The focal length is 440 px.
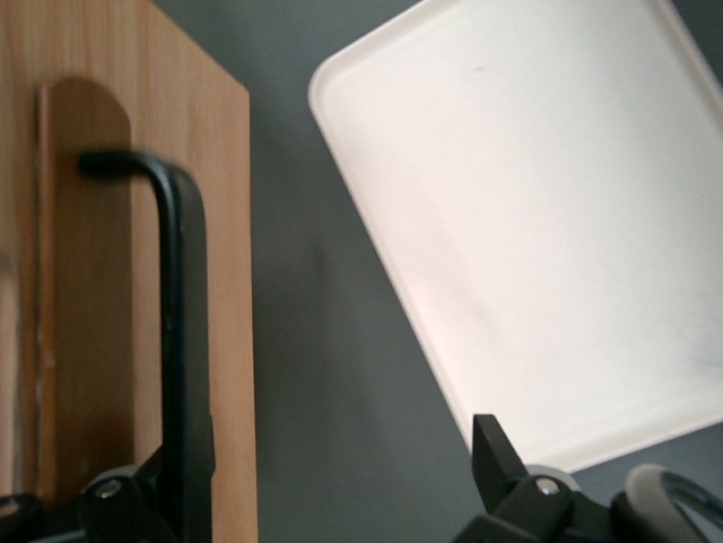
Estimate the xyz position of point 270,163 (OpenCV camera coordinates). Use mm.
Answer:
(-85, -97, 387)

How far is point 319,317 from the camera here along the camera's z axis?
37.6cm

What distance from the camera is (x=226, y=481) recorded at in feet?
0.57

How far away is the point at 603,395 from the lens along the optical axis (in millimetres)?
324

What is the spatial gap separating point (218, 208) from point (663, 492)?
178mm

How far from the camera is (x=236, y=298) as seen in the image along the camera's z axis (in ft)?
0.65

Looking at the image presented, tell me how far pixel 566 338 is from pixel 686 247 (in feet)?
0.35

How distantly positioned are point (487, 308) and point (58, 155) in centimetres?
29.4

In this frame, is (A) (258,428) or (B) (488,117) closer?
(B) (488,117)

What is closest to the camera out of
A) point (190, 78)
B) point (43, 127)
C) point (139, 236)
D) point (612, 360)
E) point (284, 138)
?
point (43, 127)

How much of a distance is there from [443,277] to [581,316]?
0.11 m

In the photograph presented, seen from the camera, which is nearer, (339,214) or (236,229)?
(236,229)

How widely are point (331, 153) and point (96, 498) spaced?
32.0 cm

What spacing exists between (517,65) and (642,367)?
24.8 cm

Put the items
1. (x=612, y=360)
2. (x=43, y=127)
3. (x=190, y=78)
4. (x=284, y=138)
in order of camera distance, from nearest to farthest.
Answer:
1. (x=43, y=127)
2. (x=190, y=78)
3. (x=612, y=360)
4. (x=284, y=138)

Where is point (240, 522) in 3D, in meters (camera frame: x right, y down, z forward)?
(-0.053, 0.104, 0.180)

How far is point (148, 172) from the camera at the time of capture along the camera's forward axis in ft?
0.39

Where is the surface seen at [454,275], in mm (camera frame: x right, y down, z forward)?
(71, 3, 350)

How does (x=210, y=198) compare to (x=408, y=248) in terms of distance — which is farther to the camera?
(x=408, y=248)

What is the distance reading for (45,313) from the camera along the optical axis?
113 mm

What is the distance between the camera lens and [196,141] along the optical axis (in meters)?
0.18

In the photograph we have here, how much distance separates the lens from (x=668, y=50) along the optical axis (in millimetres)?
316

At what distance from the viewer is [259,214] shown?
1.278 feet
